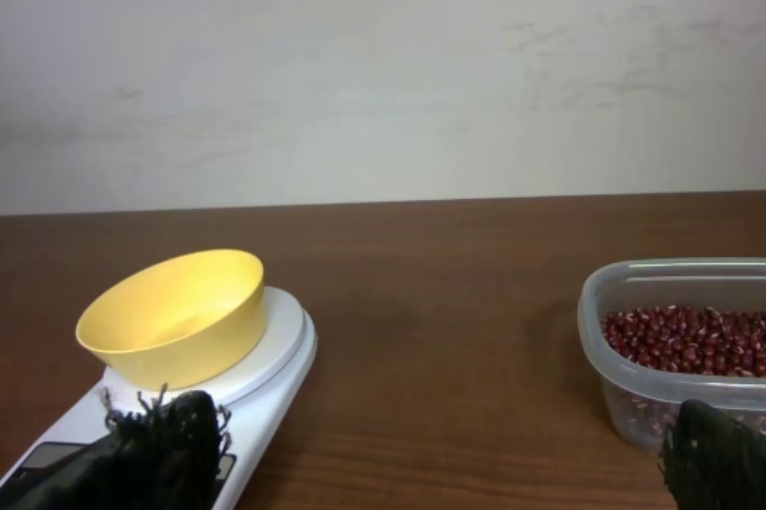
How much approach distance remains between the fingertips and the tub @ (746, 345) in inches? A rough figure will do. Approximately 6 inches
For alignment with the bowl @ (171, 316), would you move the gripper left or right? Left
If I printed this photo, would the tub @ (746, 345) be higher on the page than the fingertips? Yes
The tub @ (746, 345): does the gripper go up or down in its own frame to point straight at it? Down
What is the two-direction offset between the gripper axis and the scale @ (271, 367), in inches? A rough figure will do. 5 inches to the left; 6 inches down
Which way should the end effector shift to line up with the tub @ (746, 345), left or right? Right
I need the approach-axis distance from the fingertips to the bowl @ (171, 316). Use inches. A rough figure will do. Approximately 9 inches
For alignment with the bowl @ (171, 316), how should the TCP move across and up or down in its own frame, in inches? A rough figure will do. 9 inches to the left; 5 inches down
